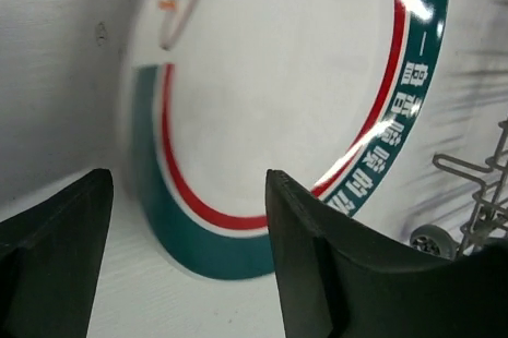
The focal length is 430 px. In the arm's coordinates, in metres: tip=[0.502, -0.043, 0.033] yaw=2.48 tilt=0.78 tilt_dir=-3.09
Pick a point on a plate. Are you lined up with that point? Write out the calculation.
Plate: at (288, 60)
Where the gripper would land, going straight down: (163, 160)
Error right in the image ≈ 0.068 m
Error up in the image ≈ 0.027 m
Image right, in the arm's axes = (cos(yaw), sin(yaw)) = (cos(2.48), sin(2.48)) = (-0.789, 0.614)
Image up, in the arm's axes = (-sin(yaw), cos(yaw)) = (-0.614, -0.789)
Move = error right × image right + error up × image up = 0.068 × (-0.789, 0.614) + 0.027 × (-0.614, -0.789) = (-0.070, 0.020) m
Target = tip + move = (0.502, -0.043) + (-0.070, 0.020) = (0.432, -0.023) m
Distance to move = √((-0.070)² + 0.020²) = 0.073 m
Lined up (within 0.02 m)? 0.073 ≥ 0.02, so no
